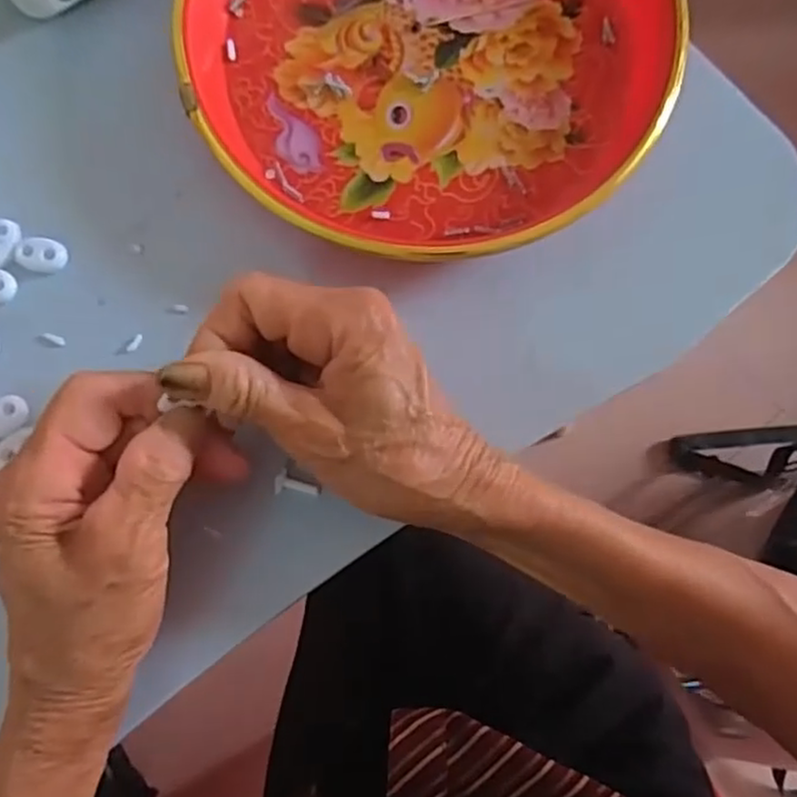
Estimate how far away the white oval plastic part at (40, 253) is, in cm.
31.4
